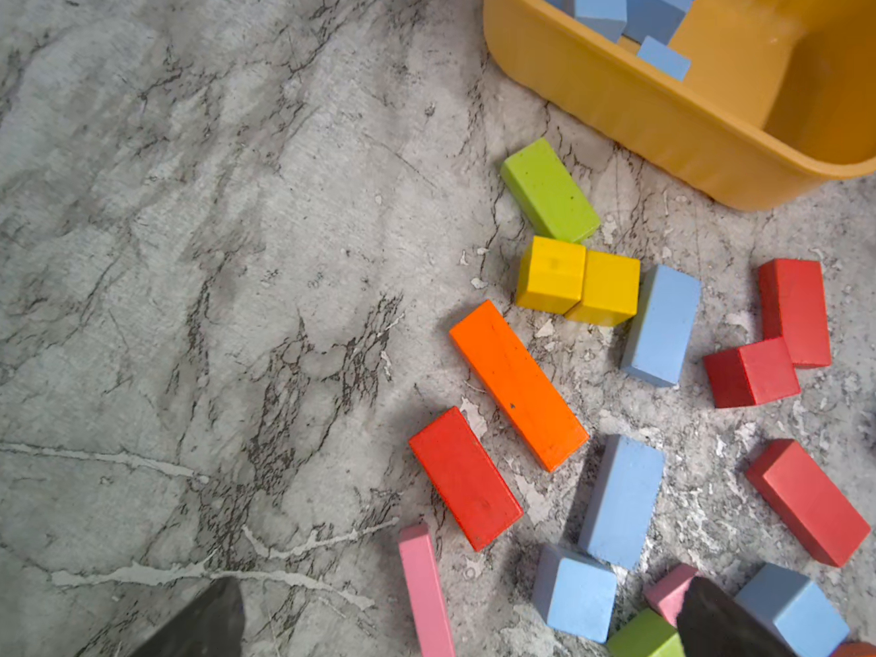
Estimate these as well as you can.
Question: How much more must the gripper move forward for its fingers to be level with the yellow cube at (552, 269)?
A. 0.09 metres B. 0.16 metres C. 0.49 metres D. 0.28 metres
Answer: B.

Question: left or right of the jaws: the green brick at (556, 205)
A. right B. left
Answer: A.

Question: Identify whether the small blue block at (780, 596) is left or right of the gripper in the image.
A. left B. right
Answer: B.

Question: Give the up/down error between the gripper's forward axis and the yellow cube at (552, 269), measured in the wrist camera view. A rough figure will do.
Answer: up by 0.02 metres

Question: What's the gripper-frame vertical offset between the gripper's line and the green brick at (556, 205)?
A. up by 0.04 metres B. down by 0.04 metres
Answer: A.

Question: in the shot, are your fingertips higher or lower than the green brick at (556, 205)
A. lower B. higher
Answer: A.

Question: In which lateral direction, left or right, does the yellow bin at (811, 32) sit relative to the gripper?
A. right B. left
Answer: A.

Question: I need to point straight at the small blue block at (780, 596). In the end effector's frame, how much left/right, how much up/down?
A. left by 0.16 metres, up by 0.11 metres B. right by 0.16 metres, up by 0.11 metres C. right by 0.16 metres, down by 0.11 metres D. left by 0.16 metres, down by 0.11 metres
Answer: C.

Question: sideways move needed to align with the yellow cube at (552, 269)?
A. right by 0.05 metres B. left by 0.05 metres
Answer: A.

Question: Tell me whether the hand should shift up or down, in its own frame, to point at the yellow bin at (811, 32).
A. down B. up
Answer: B.

